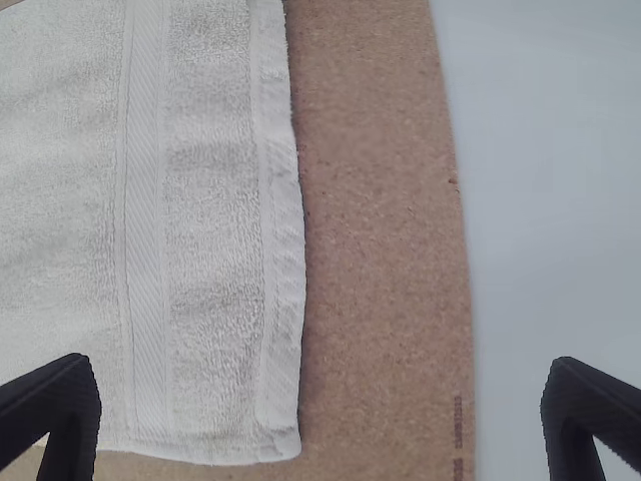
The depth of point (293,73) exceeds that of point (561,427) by 16.6 cm.
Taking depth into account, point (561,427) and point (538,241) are 16.2 cm apart.
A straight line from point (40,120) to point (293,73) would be 14.4 cm long.
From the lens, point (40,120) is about 25.9 cm away.
